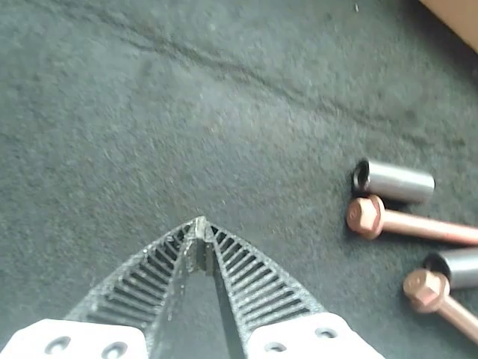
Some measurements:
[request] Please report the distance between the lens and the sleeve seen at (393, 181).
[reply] That's 17.7 cm.
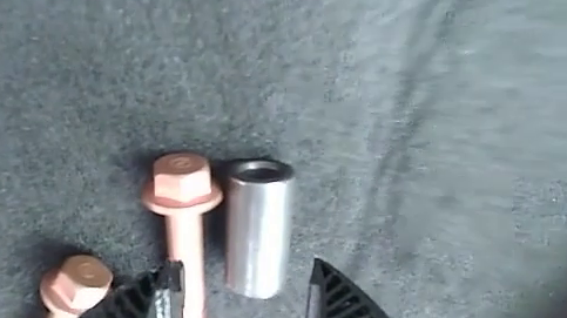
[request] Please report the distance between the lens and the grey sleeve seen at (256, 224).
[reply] That's 13.8 cm.
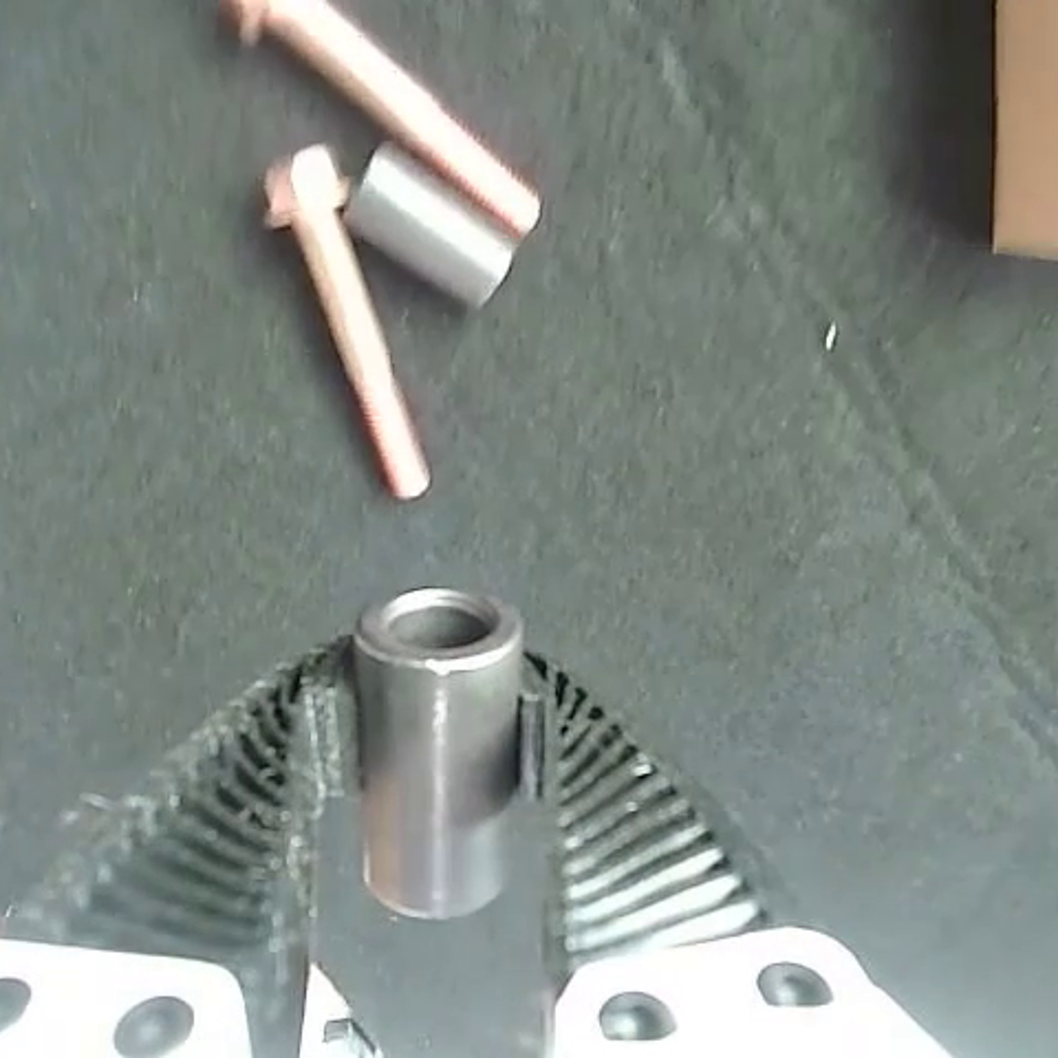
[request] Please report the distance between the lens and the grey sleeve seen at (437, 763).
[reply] That's 11.9 cm.
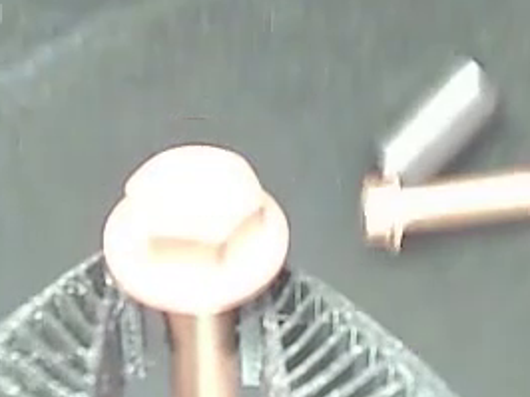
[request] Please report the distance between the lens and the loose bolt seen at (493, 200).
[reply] That's 26.3 cm.
